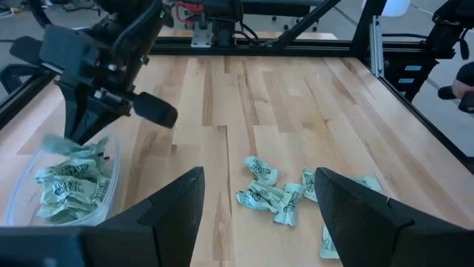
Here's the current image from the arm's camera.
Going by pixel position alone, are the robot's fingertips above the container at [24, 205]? yes
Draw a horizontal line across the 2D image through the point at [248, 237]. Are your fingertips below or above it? above
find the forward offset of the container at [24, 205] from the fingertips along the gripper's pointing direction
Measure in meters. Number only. 0.141
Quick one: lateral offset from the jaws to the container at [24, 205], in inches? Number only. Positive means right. -10.5
